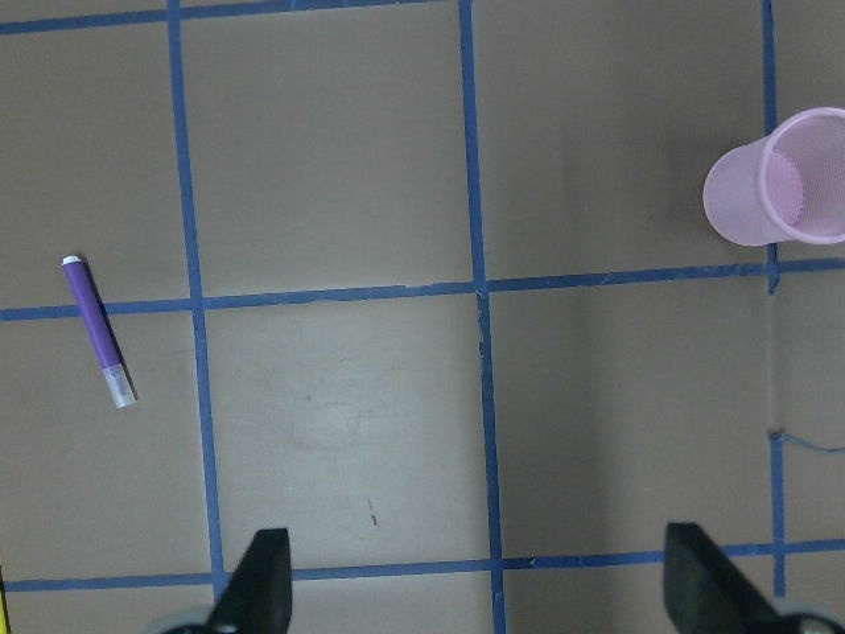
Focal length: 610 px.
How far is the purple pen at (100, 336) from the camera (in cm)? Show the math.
True size ≈ 13.3 cm
Edge pixels: (70, 257), (126, 405)
Apparent size = √((126 − 70)² + (405 − 257)²) = 158 px
Distance = focal length × true size / apparent size = 610 × 13.3 / 158 = 51.3 cm
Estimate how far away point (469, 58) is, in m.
0.502
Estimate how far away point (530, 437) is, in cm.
52.1
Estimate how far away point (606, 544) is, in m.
0.524
